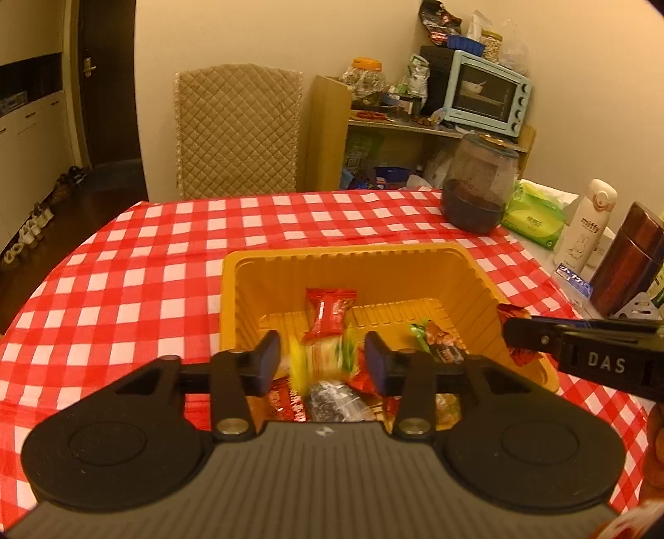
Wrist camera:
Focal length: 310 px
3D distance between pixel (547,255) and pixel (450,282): 33cm.
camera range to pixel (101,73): 182cm.
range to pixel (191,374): 9cm.
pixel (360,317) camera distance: 33cm.
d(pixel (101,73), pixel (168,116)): 192cm.
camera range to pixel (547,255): 50cm.
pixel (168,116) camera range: 103cm.
